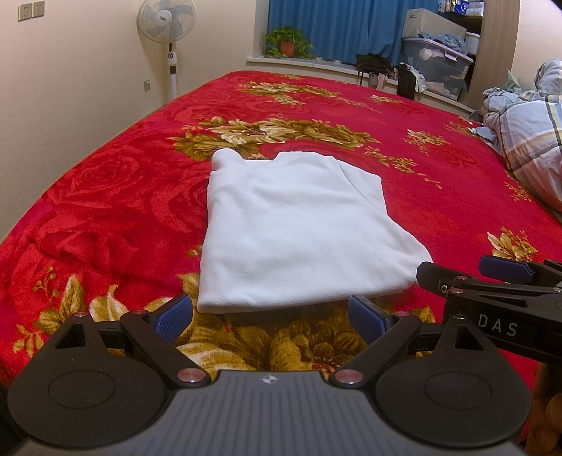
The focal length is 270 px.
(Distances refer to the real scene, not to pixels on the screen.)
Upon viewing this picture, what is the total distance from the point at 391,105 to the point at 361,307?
134.5 centimetres

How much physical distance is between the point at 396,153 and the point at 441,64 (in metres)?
1.851

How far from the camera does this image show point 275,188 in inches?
12.80

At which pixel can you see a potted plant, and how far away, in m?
(288, 43), 1.955 m

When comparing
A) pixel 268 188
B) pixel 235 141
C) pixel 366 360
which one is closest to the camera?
pixel 366 360

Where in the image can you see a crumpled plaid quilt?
(534, 139)

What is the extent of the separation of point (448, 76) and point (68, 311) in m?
2.613

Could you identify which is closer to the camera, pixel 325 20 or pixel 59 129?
pixel 59 129

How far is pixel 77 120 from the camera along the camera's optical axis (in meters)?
1.130

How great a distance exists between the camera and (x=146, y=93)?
174.0 cm

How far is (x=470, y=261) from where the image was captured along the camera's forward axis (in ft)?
1.137

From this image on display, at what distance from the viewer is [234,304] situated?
230 millimetres

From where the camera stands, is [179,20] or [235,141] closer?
[235,141]

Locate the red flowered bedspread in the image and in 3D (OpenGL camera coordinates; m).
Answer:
(99, 208), at (-0.278, 0.032, -0.344)

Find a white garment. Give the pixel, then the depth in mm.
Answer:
(296, 230), 289 mm

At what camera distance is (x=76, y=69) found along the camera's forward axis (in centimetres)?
98.0

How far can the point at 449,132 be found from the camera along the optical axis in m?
1.025

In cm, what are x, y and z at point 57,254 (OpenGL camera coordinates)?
(-29.6, -3.3, -26.4)

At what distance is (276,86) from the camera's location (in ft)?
3.661

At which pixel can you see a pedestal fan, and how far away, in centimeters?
[168,25], 136.5 centimeters

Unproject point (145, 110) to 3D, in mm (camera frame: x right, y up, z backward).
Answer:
(-1067, 943, -1797)

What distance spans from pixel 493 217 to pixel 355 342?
492mm
